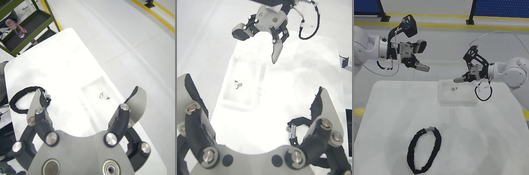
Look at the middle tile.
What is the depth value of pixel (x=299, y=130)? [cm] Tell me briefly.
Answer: From the viewpoint of this photo, pixel (x=299, y=130) is 51.9 cm away.
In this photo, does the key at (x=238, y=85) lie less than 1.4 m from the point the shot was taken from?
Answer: yes
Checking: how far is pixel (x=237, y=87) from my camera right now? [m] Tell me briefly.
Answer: In this image, the depth of pixel (x=237, y=87) is roughly 0.544 m.
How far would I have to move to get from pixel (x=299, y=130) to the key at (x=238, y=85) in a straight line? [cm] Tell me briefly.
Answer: A string stretched from pixel (x=299, y=130) to the key at (x=238, y=85) would measure 33.0 cm.
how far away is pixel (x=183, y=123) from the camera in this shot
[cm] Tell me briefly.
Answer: The distance between the lens and pixel (x=183, y=123) is 8.2 cm.
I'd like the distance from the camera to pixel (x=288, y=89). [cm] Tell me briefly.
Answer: From where the picture was taken, pixel (x=288, y=89) is about 58.4 cm away.
